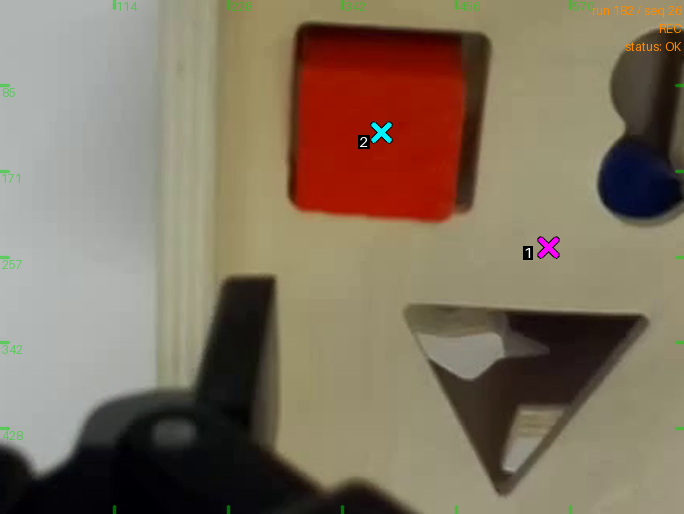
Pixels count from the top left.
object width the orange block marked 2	1.2 in
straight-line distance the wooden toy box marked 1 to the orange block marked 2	1.7 in
